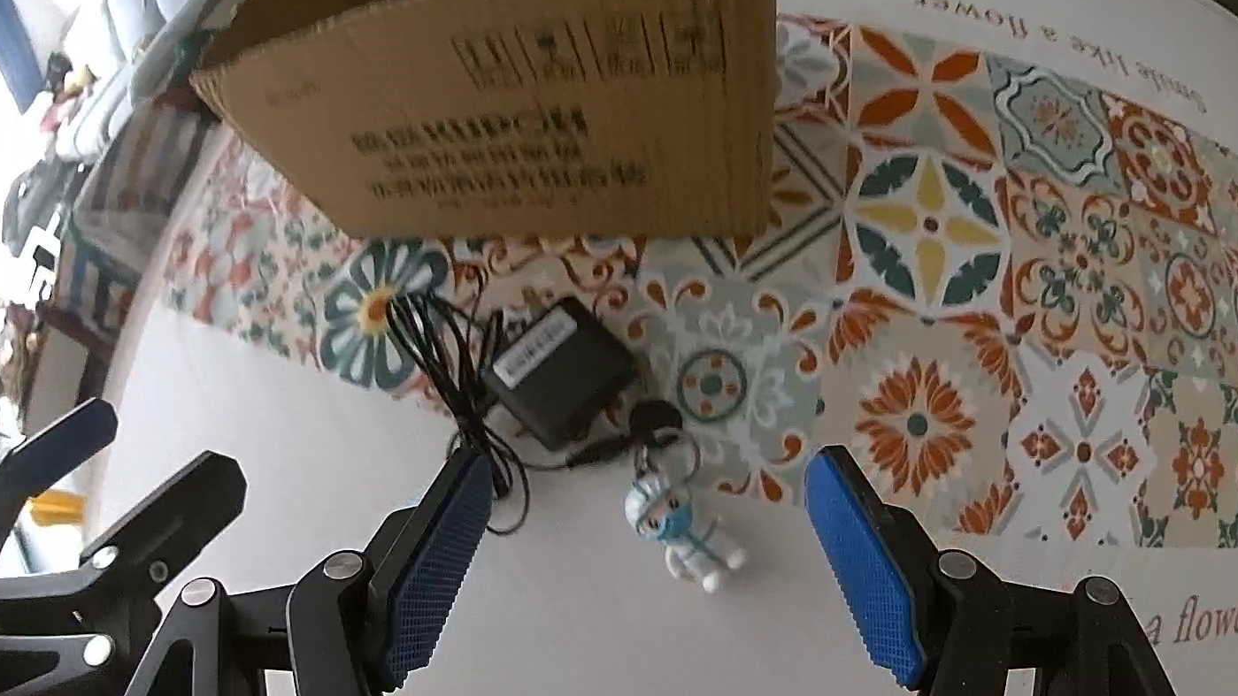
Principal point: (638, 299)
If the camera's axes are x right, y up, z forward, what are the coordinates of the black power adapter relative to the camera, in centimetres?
[-3.3, -2.2, 21.3]

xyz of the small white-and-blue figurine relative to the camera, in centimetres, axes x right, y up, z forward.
[0.5, -7.1, 19.0]

